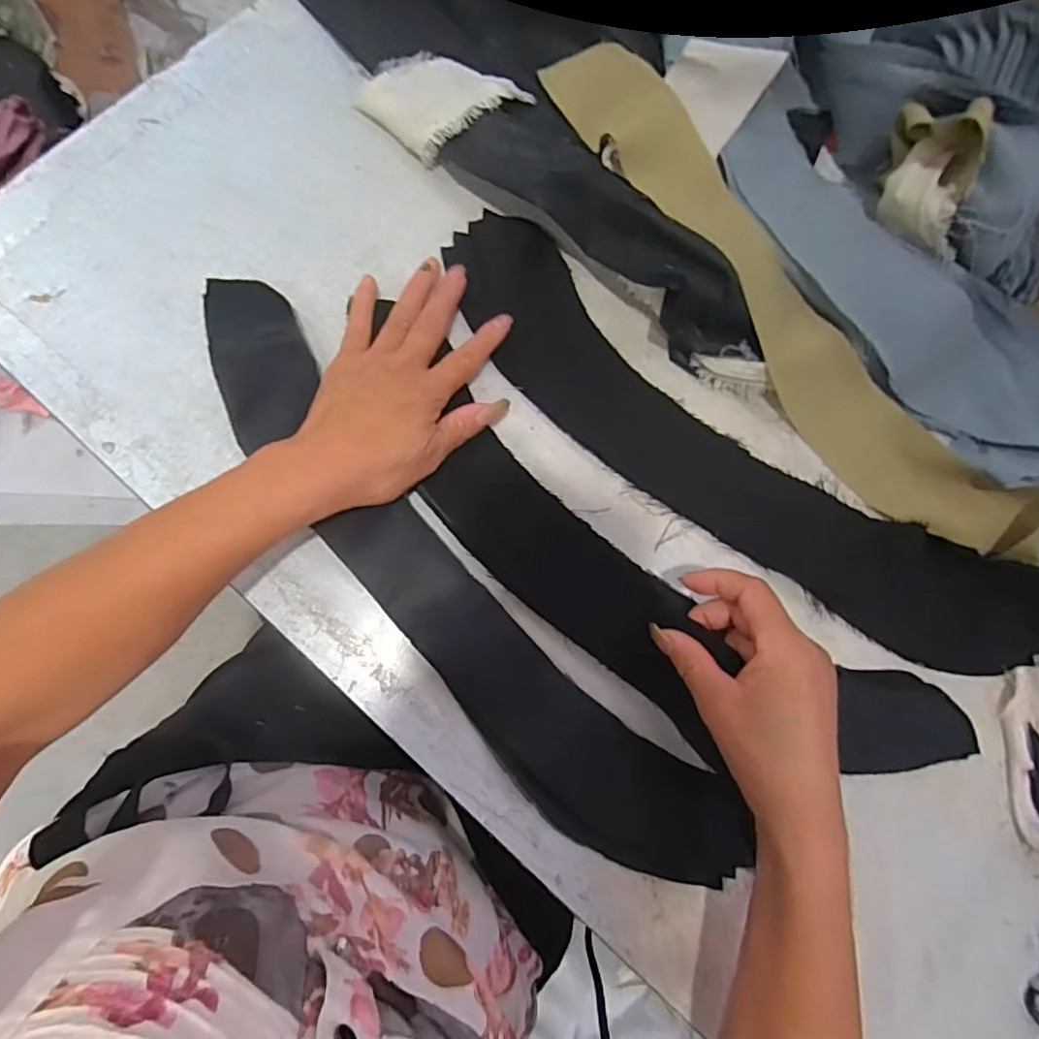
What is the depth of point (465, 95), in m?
0.341
